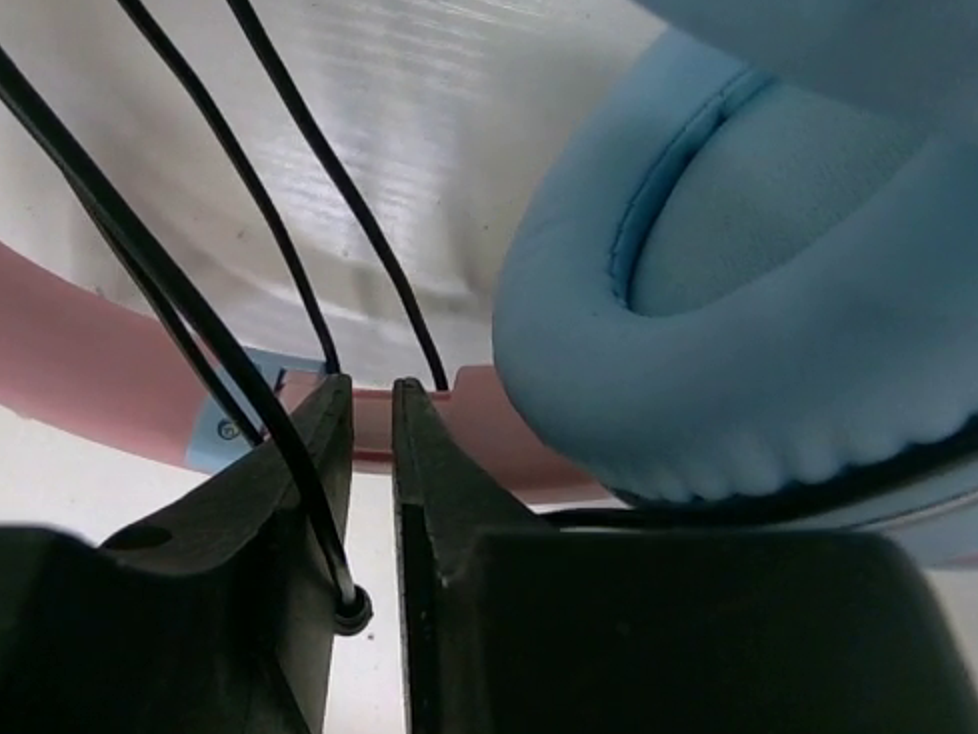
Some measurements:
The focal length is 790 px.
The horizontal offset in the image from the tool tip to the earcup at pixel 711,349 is 4.5 cm right.
